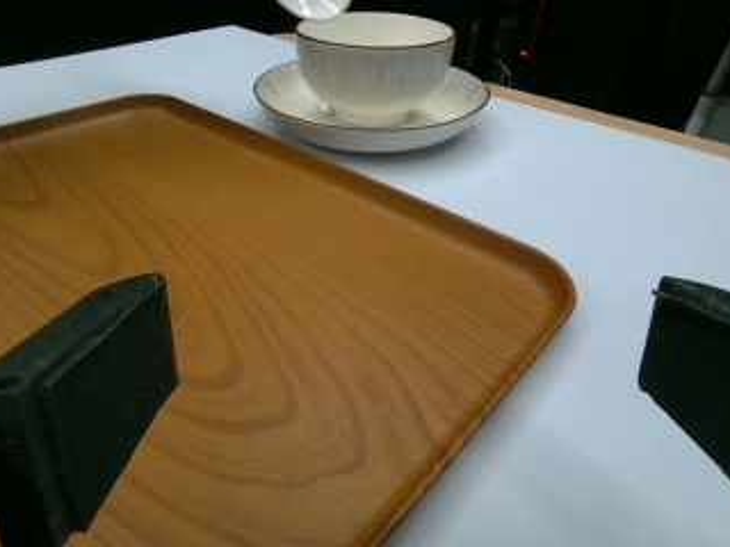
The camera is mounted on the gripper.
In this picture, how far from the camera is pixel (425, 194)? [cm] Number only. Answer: 31.2
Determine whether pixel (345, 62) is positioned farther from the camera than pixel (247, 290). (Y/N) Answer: Y
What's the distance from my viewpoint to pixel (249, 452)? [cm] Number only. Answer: 17.1
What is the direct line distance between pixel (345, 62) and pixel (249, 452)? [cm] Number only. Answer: 26.5
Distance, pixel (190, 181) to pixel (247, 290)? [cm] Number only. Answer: 11.4
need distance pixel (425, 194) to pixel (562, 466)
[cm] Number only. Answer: 18.4
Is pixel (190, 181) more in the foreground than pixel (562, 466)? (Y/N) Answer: N
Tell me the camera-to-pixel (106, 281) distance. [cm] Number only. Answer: 23.4
